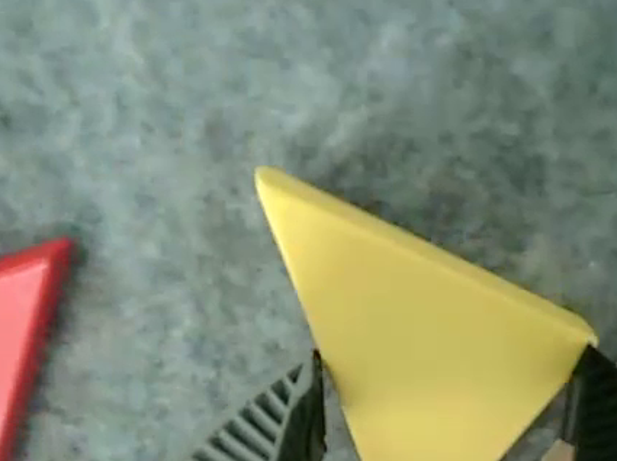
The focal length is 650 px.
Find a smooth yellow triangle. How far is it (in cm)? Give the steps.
Position in the image: (443, 355)
Edges: (328, 367), (526, 291)
Size in the image = √((526 − 328)² + (367 − 291)²) = 212 px
Real size ≈ 4.0 cm
Distance from the camera = focal length × real size ÷ size in the image = 650 × 4.0 ÷ 212 = 12.3 cm
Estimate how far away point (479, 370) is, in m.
0.124
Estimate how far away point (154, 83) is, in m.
0.104
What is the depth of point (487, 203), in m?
0.116
